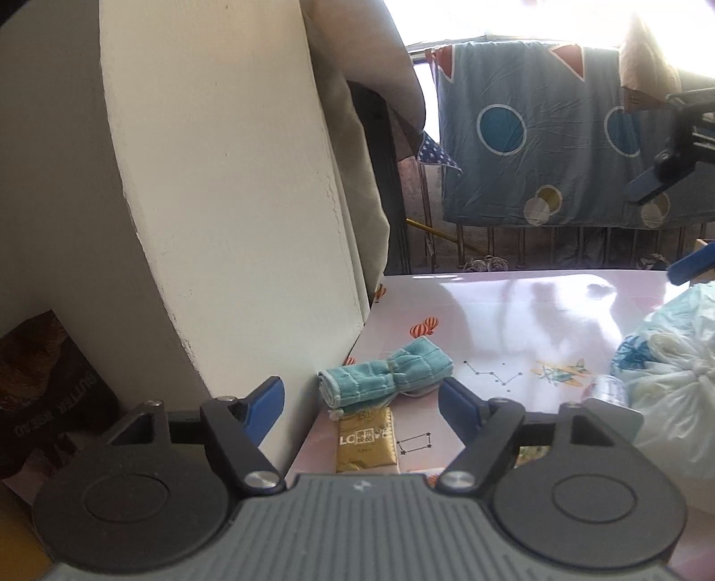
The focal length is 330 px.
[request] Which is the far one, point [149, 206] or point [286, 532]?
[reply] point [149, 206]
[request] Which is the far one, point [417, 26] or point [521, 299]?
[reply] point [417, 26]
[request] Which is the far one, point [518, 185] or point [108, 262]?
[reply] point [518, 185]
[request] I want to know how far point [598, 114] is from the camera. Use inches. Number only.
[reply] 37
[request] In the actual world, point [108, 262] is how far from point [518, 185] (inches)? Number only.
[reply] 56
